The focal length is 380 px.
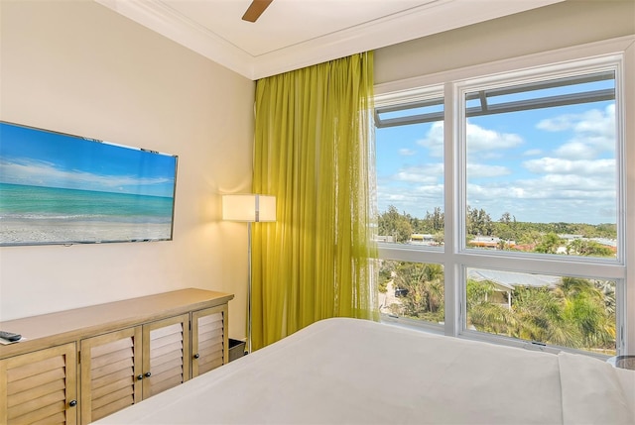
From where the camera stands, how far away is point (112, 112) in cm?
247

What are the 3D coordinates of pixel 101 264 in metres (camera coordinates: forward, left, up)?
(2.41, 1.37, -0.33)

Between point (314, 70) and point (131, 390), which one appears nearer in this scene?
point (131, 390)

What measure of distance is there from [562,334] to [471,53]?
1.98m

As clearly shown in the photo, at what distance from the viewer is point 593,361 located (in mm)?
1487

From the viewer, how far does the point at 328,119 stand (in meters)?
3.16

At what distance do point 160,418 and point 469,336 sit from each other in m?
2.32

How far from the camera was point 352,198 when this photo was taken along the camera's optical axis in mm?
3020

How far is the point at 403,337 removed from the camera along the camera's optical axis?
1.79 metres

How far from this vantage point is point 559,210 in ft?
8.07

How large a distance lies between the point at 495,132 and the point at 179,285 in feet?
8.57

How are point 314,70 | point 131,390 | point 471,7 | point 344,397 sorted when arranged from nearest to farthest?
point 344,397 → point 131,390 → point 471,7 → point 314,70

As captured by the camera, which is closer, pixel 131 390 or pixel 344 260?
pixel 131 390

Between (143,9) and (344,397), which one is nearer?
(344,397)

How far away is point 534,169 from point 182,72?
8.76 ft

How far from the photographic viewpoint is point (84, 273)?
2312 millimetres

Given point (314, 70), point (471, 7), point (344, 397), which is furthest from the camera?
point (314, 70)

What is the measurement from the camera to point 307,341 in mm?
1717

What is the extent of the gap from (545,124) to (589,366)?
66.1 inches

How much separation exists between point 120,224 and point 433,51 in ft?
8.35

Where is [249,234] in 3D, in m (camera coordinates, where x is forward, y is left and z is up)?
(3.29, 0.59, -0.19)

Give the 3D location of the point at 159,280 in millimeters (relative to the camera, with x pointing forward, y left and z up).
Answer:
(2764, 1157, -501)

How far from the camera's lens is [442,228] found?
113 inches
